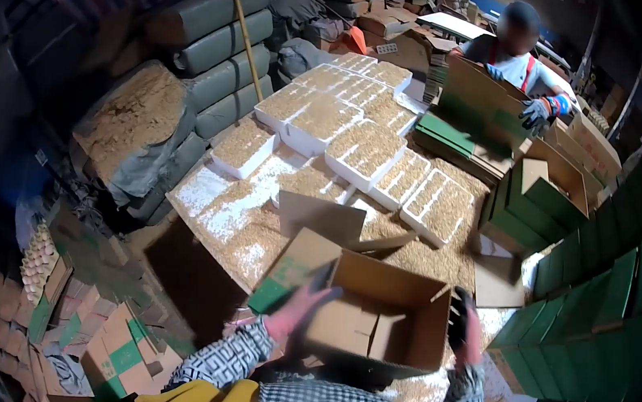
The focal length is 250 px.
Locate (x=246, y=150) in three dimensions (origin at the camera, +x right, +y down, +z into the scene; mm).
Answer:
(-279, -190, 896)

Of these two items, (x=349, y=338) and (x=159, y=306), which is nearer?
(x=349, y=338)

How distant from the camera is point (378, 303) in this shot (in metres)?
0.574

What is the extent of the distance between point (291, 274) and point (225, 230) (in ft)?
1.008

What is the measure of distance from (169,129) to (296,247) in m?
1.010

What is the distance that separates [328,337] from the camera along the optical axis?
510 mm

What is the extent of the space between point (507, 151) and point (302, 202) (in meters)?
0.907

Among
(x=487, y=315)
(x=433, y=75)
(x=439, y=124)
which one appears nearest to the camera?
(x=487, y=315)

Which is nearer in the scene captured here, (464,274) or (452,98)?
(464,274)

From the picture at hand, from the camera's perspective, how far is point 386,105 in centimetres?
102.6

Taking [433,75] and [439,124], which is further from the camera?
[433,75]

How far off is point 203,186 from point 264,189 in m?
0.262

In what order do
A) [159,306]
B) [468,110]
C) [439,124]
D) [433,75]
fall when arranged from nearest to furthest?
1. [468,110]
2. [439,124]
3. [159,306]
4. [433,75]

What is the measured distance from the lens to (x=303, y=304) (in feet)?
1.333

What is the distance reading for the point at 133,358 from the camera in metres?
0.596

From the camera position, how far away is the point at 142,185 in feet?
3.647

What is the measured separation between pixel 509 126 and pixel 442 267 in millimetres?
652

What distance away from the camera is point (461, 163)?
0.862 meters

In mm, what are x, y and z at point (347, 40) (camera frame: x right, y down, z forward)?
(392, -2304, 3029)

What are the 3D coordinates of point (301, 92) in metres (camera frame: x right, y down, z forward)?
(-0.078, -0.464, 0.990)

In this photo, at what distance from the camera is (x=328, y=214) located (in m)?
0.661

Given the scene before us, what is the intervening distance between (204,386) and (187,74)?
1.568 m

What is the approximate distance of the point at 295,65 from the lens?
2.042m
